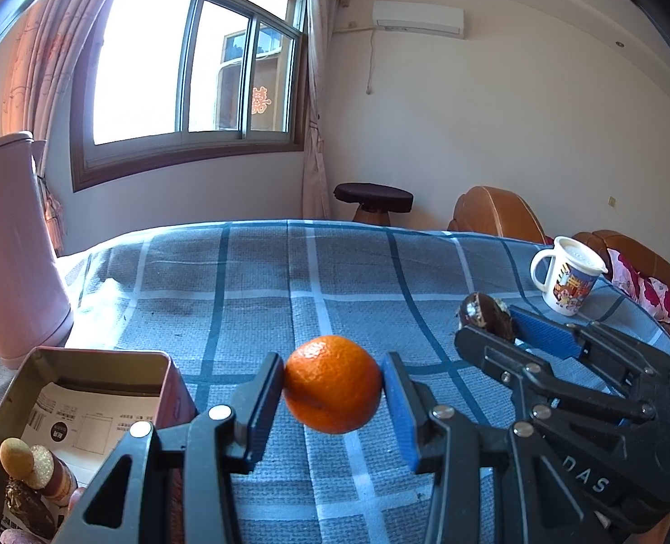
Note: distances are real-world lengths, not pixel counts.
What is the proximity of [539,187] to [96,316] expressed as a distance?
2717 mm

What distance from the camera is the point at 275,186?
1936mm

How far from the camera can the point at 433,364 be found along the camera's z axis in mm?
222

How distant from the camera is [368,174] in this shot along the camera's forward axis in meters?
2.360

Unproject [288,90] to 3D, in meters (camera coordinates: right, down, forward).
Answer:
(-0.358, -1.442, 1.826)

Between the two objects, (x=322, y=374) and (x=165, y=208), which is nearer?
(x=322, y=374)

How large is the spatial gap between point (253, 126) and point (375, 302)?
1.924m

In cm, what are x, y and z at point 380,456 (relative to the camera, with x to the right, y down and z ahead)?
(2.9, 11.5, 14.3)

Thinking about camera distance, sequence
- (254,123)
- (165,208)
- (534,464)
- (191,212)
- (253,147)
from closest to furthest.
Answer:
(534,464), (165,208), (191,212), (253,147), (254,123)

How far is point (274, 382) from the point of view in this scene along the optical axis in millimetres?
97

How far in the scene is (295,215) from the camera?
231.9 cm

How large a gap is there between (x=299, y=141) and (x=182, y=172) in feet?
4.074

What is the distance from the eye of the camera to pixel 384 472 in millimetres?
133

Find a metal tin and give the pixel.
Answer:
(37, 387)

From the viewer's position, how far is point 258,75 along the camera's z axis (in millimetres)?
1583

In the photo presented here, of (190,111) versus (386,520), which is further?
(190,111)

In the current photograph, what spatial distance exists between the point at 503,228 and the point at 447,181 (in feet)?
4.039

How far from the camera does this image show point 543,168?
1.756 m
